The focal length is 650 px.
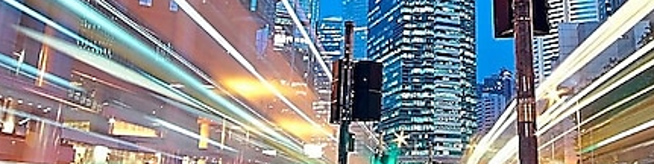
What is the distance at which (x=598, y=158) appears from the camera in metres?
26.1

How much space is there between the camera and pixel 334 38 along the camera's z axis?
6193cm

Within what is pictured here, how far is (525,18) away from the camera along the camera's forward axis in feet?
11.6

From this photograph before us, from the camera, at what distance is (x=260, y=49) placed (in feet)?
120

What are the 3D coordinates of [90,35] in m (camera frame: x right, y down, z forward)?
(-7.23, -1.41, 21.83)

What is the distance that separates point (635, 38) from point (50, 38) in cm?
2007

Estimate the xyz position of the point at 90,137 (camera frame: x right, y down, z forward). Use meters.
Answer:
(-9.36, 2.29, 28.05)

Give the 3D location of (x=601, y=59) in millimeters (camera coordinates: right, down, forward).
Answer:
(9614, -788, 21558)

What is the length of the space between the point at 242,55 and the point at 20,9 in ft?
30.6

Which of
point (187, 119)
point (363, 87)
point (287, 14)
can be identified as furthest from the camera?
point (287, 14)

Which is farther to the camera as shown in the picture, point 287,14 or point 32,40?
point 287,14

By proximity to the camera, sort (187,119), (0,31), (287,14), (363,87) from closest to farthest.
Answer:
(363,87), (0,31), (187,119), (287,14)

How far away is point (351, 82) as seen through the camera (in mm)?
7562

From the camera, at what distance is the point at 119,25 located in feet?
78.3

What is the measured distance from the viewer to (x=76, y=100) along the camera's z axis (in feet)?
86.6

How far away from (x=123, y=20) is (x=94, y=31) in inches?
123

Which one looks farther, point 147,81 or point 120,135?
point 120,135

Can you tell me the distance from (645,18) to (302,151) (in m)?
22.4

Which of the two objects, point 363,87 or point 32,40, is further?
point 32,40

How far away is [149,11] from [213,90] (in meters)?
3.97

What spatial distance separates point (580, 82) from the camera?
75.3ft

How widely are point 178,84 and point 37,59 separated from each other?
183 inches

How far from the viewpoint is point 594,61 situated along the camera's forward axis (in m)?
20.4
